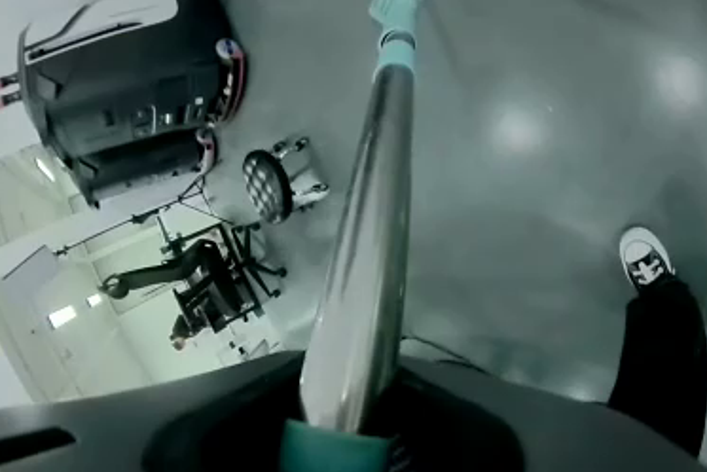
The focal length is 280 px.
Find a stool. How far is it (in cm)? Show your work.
Pixel: (285, 182)
Opposite edges: (271, 150), (296, 209)
Apparent span = √((296 - 271)² + (209 - 150)²) = 64 px
Actual span ≈ 25.9 cm
Depth = focal length · actual span / apparent span = 280 · 25.9 / 64 = 113.3 cm
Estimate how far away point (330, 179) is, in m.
1.17
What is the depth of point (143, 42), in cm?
104.2
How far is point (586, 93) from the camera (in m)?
0.46
